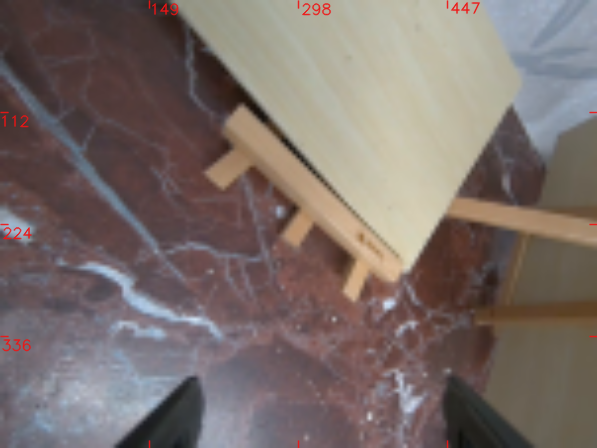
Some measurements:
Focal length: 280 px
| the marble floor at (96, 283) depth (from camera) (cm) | 21.2 |
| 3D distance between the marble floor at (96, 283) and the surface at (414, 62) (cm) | 33.5 |
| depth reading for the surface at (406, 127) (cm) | 27.9 |
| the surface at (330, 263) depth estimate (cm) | 29.6 |
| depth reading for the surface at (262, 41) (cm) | 22.6 |
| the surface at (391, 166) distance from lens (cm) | 27.0 |
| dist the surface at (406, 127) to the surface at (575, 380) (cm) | 30.6 |
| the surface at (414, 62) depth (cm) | 28.3 |
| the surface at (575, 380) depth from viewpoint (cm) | 26.8 |
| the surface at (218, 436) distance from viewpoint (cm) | 25.0 |
